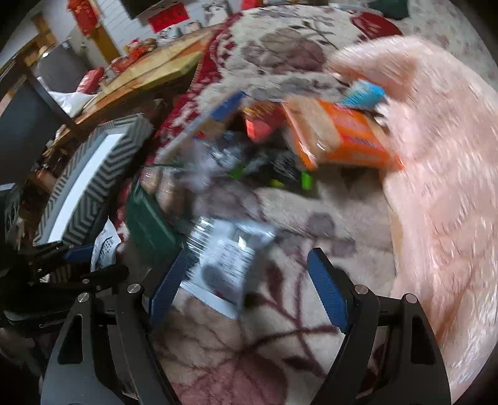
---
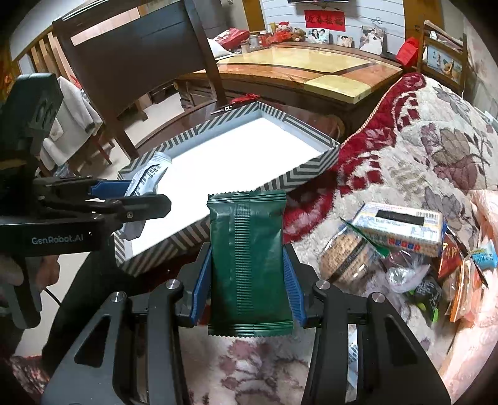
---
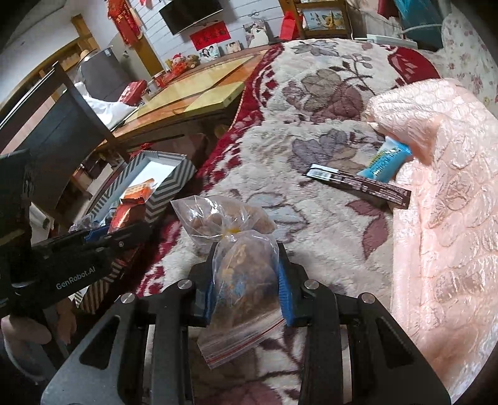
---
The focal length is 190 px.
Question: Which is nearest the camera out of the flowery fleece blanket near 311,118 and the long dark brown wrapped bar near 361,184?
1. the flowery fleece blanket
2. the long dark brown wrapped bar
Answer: 2

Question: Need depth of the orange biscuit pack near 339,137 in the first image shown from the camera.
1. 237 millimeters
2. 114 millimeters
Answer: 2

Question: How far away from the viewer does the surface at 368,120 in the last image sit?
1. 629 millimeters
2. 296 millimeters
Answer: 2

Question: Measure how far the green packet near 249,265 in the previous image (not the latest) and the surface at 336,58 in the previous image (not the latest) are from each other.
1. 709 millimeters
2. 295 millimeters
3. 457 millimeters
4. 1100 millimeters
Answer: 4

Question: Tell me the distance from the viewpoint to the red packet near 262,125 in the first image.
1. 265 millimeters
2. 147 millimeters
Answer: 2

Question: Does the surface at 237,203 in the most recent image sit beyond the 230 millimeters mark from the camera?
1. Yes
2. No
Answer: 2

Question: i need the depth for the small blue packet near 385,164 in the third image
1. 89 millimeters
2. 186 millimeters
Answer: 2

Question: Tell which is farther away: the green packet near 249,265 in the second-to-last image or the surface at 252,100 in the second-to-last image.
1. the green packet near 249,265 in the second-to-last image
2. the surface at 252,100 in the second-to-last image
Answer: 2

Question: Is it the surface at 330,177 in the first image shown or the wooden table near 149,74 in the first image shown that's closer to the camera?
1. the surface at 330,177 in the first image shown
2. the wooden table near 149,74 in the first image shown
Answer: 1

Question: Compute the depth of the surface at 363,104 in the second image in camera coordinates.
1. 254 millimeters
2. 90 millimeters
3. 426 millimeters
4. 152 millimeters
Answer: 3

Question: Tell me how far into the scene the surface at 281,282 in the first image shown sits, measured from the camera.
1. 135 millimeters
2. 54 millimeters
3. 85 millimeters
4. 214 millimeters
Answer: 1

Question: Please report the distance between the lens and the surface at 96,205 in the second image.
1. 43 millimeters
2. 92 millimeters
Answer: 2

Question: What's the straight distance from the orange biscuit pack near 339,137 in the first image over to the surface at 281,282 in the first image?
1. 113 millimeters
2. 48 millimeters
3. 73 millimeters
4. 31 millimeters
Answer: 1

